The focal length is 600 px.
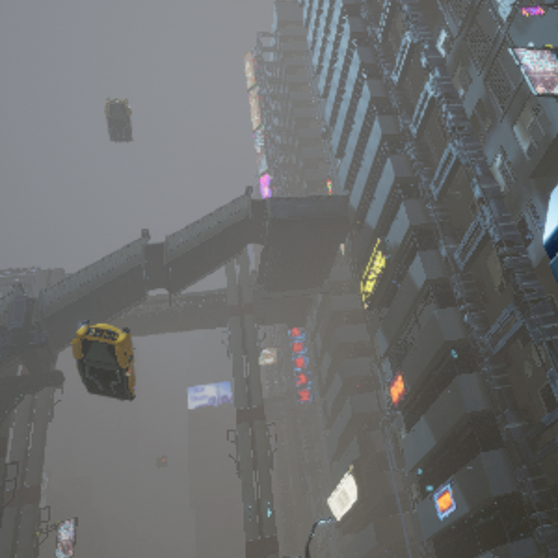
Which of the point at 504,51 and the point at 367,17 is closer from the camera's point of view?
the point at 504,51

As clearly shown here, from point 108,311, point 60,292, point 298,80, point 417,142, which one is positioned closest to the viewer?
point 417,142

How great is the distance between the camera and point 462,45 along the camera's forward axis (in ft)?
88.7

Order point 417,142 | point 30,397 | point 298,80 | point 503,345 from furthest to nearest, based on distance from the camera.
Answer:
point 298,80
point 30,397
point 417,142
point 503,345

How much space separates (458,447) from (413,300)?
21.9 feet

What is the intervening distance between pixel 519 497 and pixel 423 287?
9.26 m

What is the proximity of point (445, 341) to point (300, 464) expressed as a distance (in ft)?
189

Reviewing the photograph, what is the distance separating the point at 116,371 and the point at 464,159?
595 inches

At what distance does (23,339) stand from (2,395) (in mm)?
5658

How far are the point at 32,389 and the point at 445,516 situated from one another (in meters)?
24.5

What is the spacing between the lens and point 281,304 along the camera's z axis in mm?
58807

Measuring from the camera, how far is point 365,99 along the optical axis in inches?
1329

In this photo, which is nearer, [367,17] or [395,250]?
[395,250]

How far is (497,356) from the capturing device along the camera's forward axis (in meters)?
23.8

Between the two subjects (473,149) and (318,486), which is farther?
(318,486)

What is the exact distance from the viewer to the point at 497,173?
25.4 meters

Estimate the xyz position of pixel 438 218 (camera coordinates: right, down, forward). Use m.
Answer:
(7.65, -2.89, 27.58)

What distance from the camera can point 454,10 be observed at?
1089 inches

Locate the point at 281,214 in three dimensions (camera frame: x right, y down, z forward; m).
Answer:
(0.39, -4.41, 39.77)

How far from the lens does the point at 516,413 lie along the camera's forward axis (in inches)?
916

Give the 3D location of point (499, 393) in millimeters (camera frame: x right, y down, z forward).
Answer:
(8914, 4467, 23994)

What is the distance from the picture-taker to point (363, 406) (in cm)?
5089

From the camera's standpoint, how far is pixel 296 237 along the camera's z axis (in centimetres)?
4317
